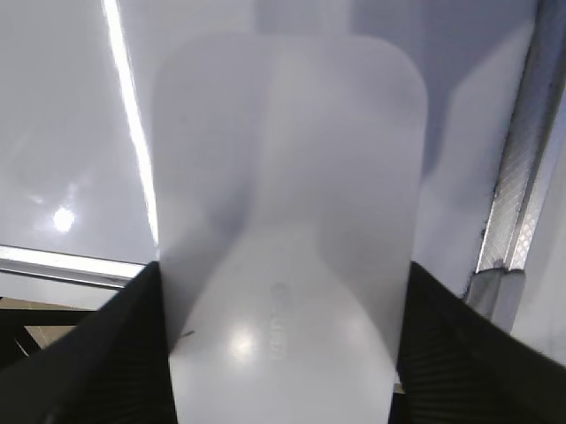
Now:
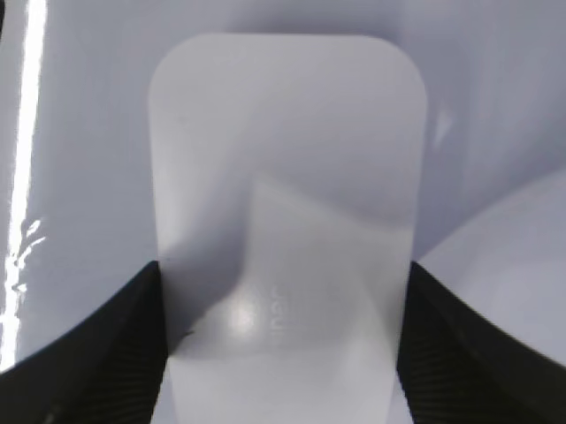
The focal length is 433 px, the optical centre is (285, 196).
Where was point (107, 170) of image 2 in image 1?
out of view
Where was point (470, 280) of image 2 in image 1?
out of view
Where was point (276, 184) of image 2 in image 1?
out of view
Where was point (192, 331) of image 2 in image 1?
moved
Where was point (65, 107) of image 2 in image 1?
out of view
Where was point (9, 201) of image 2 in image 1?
out of view
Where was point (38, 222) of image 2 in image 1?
out of view
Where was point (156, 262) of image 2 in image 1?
on the gripper
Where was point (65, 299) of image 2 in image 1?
out of view
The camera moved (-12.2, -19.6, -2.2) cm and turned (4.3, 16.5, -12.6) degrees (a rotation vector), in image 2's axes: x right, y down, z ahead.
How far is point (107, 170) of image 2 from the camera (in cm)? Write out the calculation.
Same point in image 1: out of view, so can't triangulate
Depth ≈ 13.3 cm
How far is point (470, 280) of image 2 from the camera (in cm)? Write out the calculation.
Same point in image 1: out of view, so can't triangulate
Depth ≈ 13.9 cm
